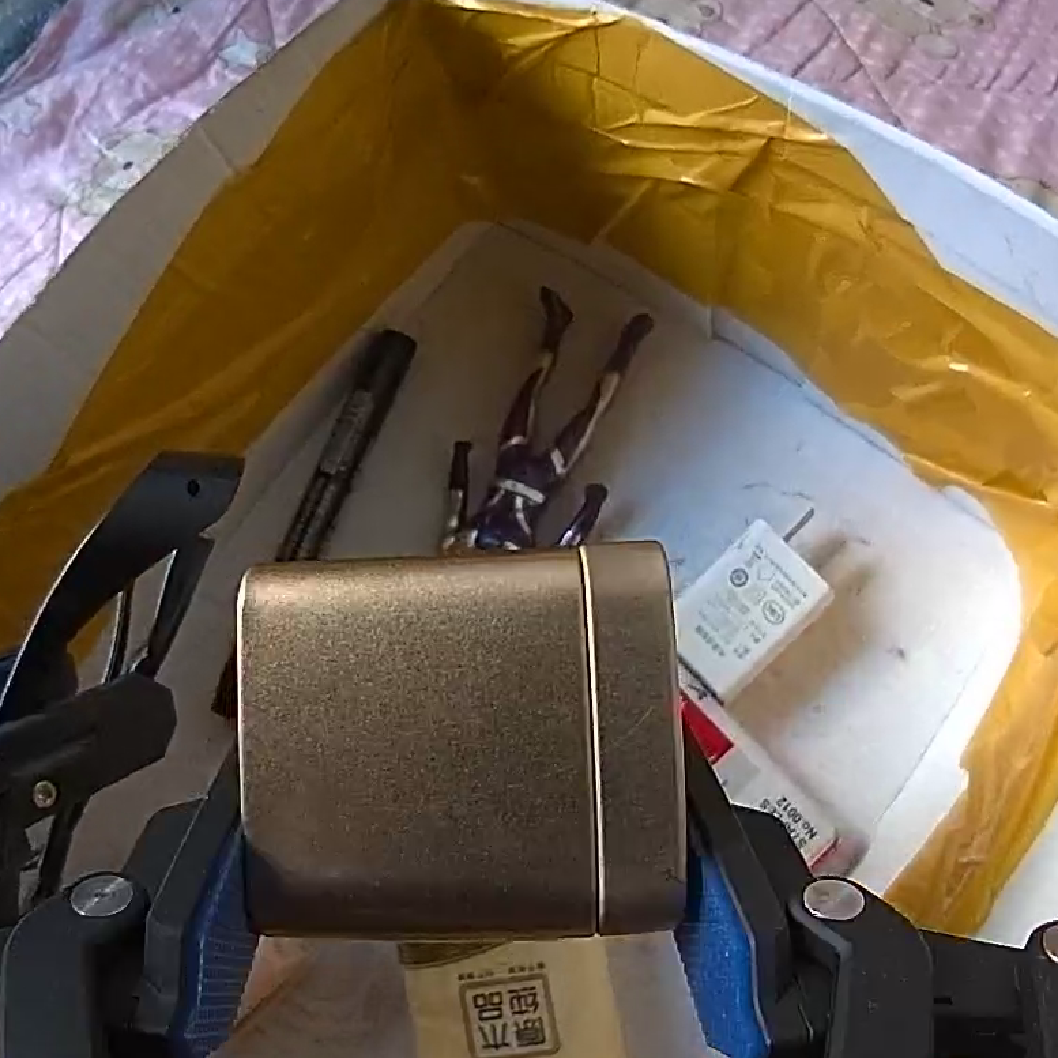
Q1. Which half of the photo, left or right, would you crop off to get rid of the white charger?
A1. right

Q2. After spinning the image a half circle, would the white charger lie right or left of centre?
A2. left

